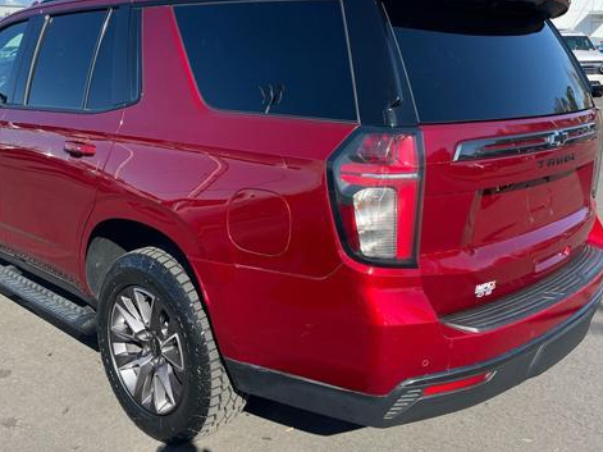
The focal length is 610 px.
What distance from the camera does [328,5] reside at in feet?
7.24

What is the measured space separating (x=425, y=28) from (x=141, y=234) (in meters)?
1.62

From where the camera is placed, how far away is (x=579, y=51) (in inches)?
758

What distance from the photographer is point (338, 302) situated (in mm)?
2085

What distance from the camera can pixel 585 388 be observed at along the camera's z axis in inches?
131

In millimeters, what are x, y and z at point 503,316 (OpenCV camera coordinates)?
(748, 336, 2331)

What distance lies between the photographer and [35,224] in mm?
3375

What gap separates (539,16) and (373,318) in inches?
67.9

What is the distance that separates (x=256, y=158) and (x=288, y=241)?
337mm

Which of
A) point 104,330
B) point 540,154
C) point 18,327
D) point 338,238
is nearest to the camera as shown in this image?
point 338,238

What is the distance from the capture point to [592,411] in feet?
10.3

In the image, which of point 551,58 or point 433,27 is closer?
point 433,27

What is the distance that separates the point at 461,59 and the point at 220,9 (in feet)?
3.35

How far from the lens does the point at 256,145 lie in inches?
88.1

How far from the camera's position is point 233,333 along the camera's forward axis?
2.42 meters

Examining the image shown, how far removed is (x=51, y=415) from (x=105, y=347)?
1.46 ft

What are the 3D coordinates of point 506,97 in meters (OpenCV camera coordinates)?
(0.80, -0.50, 2.41)

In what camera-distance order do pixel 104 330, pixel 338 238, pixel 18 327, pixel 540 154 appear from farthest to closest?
pixel 18 327 → pixel 104 330 → pixel 540 154 → pixel 338 238

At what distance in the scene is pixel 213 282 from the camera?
242cm

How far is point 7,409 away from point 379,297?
2153mm

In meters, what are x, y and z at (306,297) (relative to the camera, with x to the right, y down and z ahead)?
(0.02, 0.25, 2.15)

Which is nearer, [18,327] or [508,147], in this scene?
[508,147]

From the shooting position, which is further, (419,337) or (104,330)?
(104,330)
